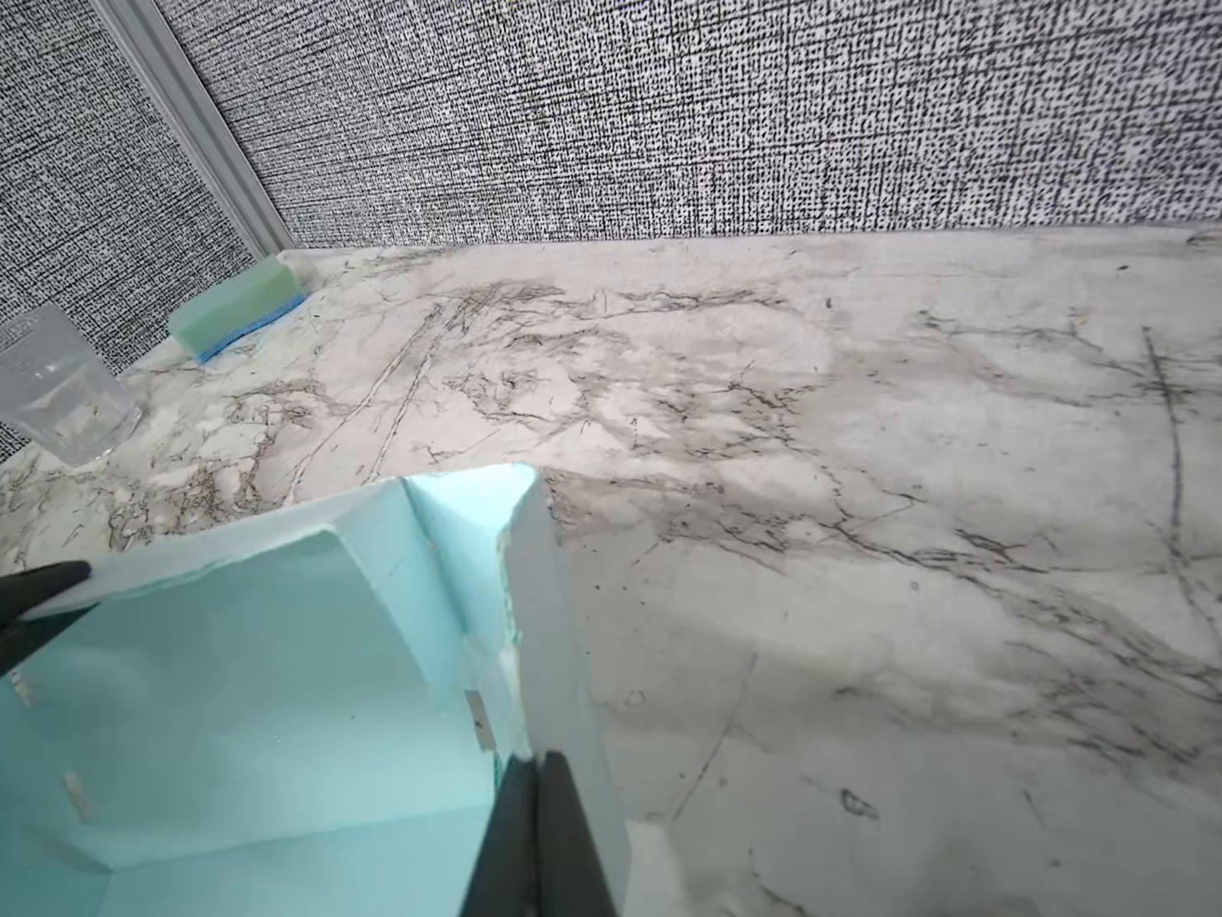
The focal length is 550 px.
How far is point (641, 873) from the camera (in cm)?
14.9
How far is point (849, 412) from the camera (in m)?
0.230
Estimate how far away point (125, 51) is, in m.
0.555
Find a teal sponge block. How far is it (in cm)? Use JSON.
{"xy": [246, 301], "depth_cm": 48.9}
